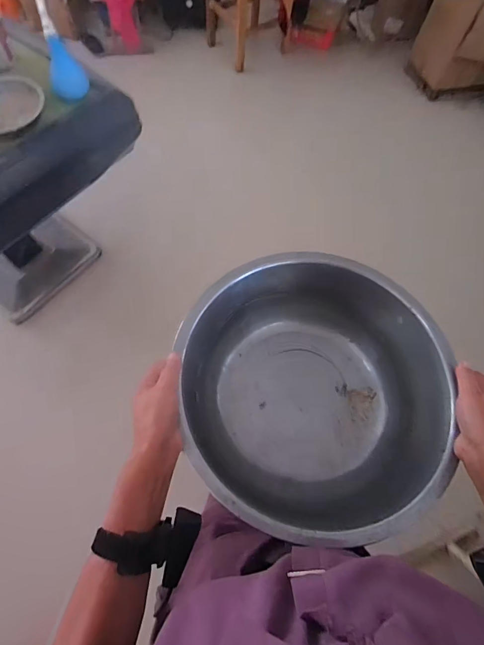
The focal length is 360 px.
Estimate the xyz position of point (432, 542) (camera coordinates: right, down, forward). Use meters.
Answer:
(0.708, 0.821, 1.339)

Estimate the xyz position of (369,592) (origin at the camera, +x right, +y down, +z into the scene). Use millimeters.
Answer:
(96, 202, 269)

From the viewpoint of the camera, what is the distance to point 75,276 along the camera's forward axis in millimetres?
1665

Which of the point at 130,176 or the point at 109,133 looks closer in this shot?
the point at 109,133

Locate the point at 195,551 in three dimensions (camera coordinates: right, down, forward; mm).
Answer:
(-69, 334, 525)

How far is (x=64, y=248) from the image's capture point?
65.92 inches

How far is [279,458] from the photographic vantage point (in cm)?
55.7

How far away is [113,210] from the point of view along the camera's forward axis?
167.9 centimetres

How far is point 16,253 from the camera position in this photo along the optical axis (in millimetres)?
1537

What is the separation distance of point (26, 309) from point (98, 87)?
3.223 ft

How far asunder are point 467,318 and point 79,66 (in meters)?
1.920

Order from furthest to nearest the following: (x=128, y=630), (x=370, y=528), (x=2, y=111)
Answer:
(x=2, y=111), (x=370, y=528), (x=128, y=630)

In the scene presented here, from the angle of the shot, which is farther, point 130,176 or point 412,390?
point 130,176

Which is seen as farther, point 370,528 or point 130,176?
point 130,176

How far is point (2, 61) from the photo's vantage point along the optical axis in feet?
3.553

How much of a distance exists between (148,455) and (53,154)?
0.926m

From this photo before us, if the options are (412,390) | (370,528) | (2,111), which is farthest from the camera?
(2,111)

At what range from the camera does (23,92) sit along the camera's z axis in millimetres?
990

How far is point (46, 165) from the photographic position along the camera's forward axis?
0.965 meters

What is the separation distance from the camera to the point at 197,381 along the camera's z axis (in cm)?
55.0

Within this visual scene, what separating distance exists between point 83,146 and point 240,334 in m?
0.794

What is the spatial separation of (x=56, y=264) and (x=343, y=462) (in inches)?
62.18

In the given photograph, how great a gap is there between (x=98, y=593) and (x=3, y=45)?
4.654 ft
